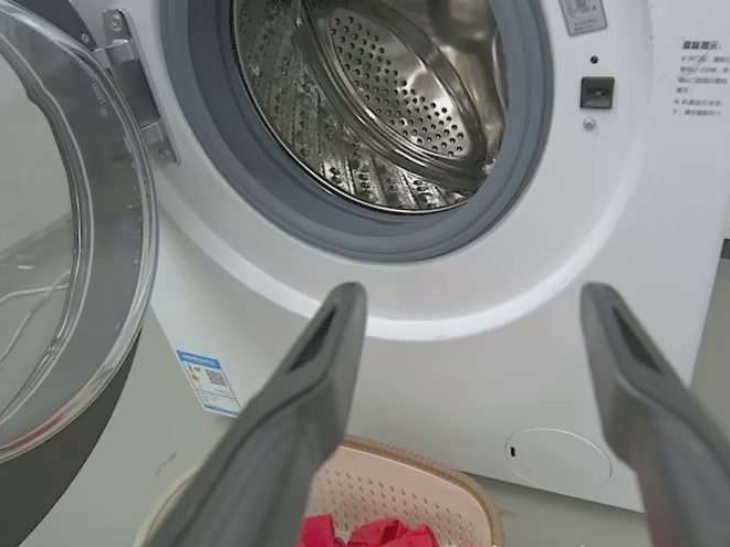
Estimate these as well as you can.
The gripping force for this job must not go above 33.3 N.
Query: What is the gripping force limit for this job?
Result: The gripping force limit is 33.3 N.
Query: Camera distance of pixel [132, 22] (inches)?
Result: 20
Query: Determine whether pixel [280, 446] or the steel drum at [381, 63] is closer to the camera.
Result: pixel [280, 446]
Query: How far does the steel drum at [381, 63] sit from pixel [194, 343] (inches)?
Result: 19
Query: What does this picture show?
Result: A gripper is in front of a white front-loading washing machine with its door open, and a basket holding red fabric sits below.
Query: the depth at pixel [206, 94] (inches)?
Result: 21
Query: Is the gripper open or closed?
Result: It is open.
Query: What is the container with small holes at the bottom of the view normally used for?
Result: It is normally used for holding and carrying laundry.
